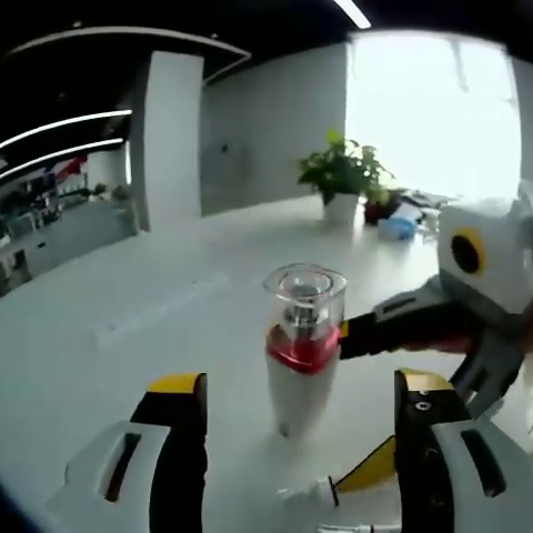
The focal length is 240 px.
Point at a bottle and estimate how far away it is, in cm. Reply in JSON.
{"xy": [303, 349], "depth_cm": 12.3}
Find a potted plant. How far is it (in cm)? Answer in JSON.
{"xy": [342, 172], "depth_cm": 78.1}
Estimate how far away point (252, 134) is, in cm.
247.8
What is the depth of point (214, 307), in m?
0.376
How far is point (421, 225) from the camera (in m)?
0.896
